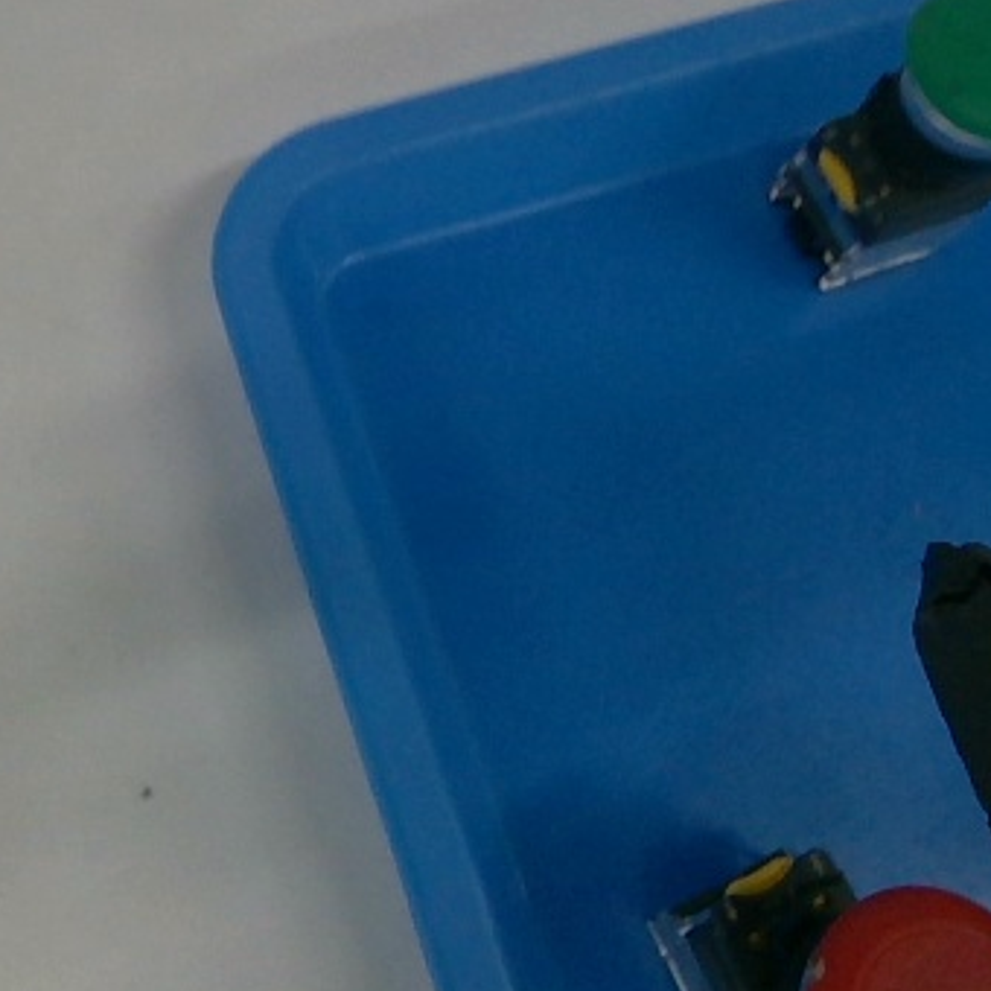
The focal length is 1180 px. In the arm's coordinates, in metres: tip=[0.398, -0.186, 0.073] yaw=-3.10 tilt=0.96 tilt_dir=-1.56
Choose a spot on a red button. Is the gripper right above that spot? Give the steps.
Red button: pixel (910, 945)
Spot straight below the gripper: (379, 743)
Error right in the picture ≈ 0.075 m
Error up in the picture ≈ -0.033 m
Picture right, in the arm's axes = (cos(yaw), sin(yaw)) = (cos(-3.10), sin(-3.10)) = (-0.999, -0.042)
Picture up, in the arm's axes = (-sin(yaw), cos(yaw)) = (0.042, -0.999)
Move = error right × picture right + error up × picture up = 0.075 × (-0.999, -0.042) + (-0.033) × (0.042, -0.999) = (-0.076, 0.030) m
New position = tip + move = (0.398, -0.186) + (-0.076, 0.030) = (0.322, -0.156) m
Length of the move = √((-0.076)² + 0.030²) = 0.082 m
Lined up (within 0.02 m)? 0.082 ≥ 0.02, so no
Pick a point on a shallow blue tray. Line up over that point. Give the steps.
Shallow blue tray: pixel (619, 488)
Spot straight below the gripper: (379, 743)
Error right in the picture ≈ 0.057 m
Error up in the picture ≈ 0.057 m
Picture right, in the arm's axes = (cos(yaw), sin(yaw)) = (cos(-3.10), sin(-3.10)) = (-0.999, -0.042)
Picture up, in the arm's axes = (-sin(yaw), cos(yaw)) = (0.042, -0.999)
Move = error right × picture right + error up × picture up = 0.057 × (-0.999, -0.042) + 0.057 × (0.042, -0.999) = (-0.055, -0.059) m
New position = tip + move = (0.398, -0.186) + (-0.055, -0.059) = (0.343, -0.245) m
Length of the move = √((-0.055)² + (-0.059)²) = 0.081 m
Lined up to begin with (within 0.02 m)? 0.081 ≥ 0.02, so no
